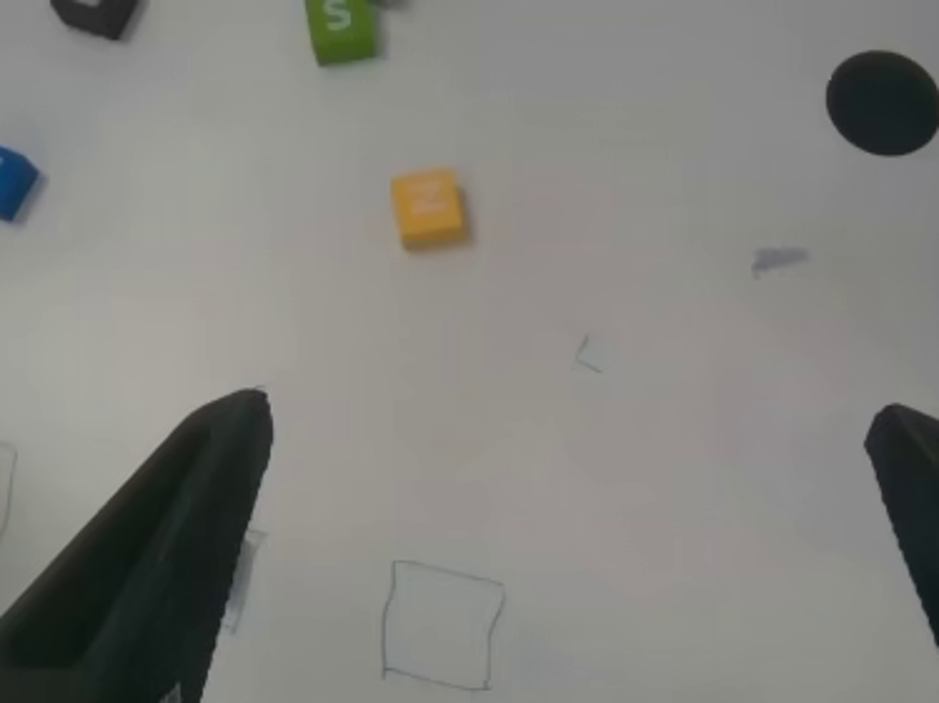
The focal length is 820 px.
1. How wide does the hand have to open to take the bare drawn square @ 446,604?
About 0.048 m across.
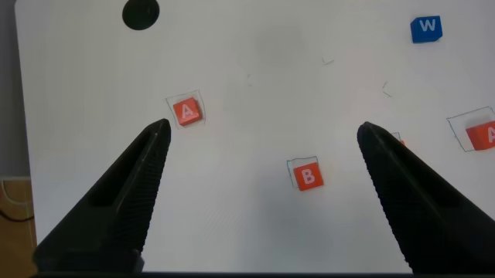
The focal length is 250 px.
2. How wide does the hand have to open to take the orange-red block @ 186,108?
About 0.032 m across.
